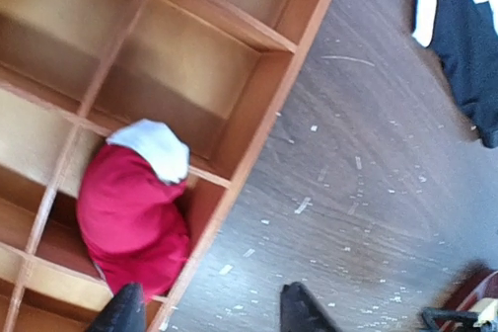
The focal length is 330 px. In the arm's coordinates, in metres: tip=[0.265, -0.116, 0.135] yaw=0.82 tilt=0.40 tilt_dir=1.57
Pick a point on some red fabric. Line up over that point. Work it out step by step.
Red fabric: pixel (133, 227)
Spot straight below the gripper: (167, 205)
Gap right in the picture ~ -0.018 m
Gap up in the picture ~ -0.011 m
Picture right, in the arm's axes = (cos(yaw), sin(yaw)) = (cos(0.82), sin(0.82)) = (0.682, 0.731)
Picture up, in the arm's axes = (-sin(yaw), cos(yaw)) = (-0.731, 0.682)
Move = gap right * picture right + gap up * picture up = -0.018 * (0.682, 0.731) + (-0.011) * (-0.731, 0.682) = (-0.004, -0.021) m
Goal = tip + move = (0.265, -0.116) + (-0.004, -0.021) = (0.261, -0.137) m
Distance to move = sqrt((-0.004)**2 + (-0.021)**2) = 0.021 m
Lined up before the move (within 0.02 m)? 0.021 >= 0.02, so no
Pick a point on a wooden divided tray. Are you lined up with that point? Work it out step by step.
Wooden divided tray: pixel (56, 12)
Spot straight below the gripper: (167, 205)
Gap right in the picture ~ -0.059 m
Gap up in the picture ~ 0.107 m
Picture right, in the arm's axes = (cos(yaw), sin(yaw)) = (cos(0.82), sin(0.82)) = (0.682, 0.731)
Picture up, in the arm's axes = (-sin(yaw), cos(yaw)) = (-0.731, 0.682)
Move = gap right * picture right + gap up * picture up = -0.059 * (0.682, 0.731) + 0.107 * (-0.731, 0.682) = (-0.118, 0.030) m
Goal = tip + move = (0.265, -0.116) + (-0.118, 0.030) = (0.147, -0.086) m
Distance to move = sqrt((-0.118)**2 + 0.030**2) = 0.122 m
Lined up (within 0.02 m)? 0.122 >= 0.02, so no
